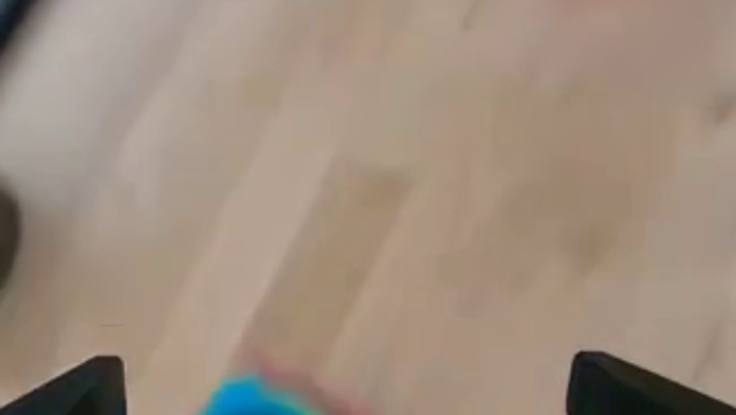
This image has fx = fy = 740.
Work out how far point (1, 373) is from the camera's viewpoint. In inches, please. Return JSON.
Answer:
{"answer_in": 15.1}
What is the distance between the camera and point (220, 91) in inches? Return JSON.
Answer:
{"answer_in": 16.8}
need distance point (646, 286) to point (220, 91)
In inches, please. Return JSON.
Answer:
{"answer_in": 9.9}
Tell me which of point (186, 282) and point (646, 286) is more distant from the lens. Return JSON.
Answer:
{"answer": "point (186, 282)"}
